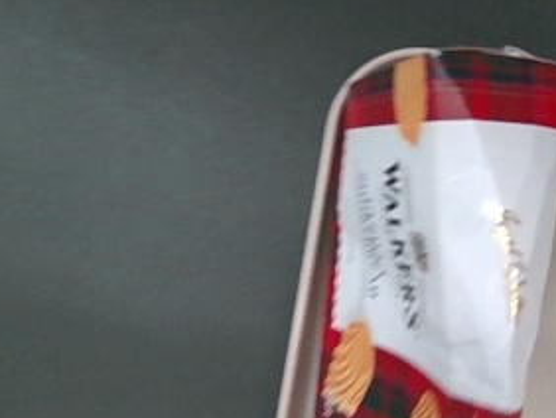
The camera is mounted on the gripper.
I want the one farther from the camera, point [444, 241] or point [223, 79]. point [223, 79]
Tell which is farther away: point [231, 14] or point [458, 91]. point [231, 14]
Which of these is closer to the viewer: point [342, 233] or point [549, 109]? point [549, 109]
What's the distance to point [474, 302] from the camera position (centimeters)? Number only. 19.1
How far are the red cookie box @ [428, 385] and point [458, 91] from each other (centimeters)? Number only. 8.3
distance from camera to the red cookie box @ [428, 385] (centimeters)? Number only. 21.3
